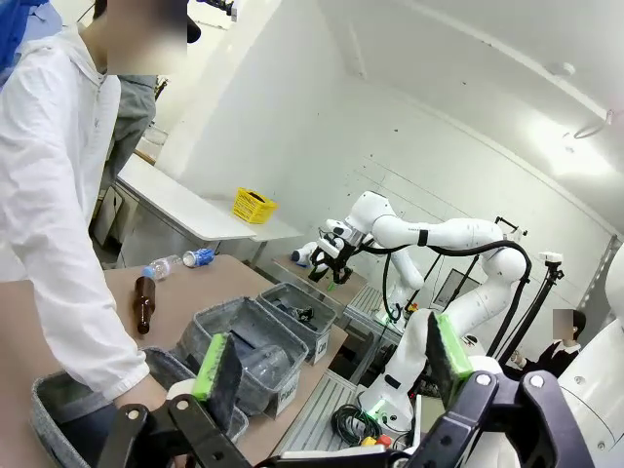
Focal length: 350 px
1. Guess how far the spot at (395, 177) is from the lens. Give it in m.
3.09 m
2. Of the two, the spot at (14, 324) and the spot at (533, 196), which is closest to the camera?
the spot at (14, 324)
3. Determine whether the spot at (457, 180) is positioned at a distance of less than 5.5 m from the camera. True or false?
true
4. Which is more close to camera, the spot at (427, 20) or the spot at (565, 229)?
the spot at (427, 20)
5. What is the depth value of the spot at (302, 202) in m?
3.38 m
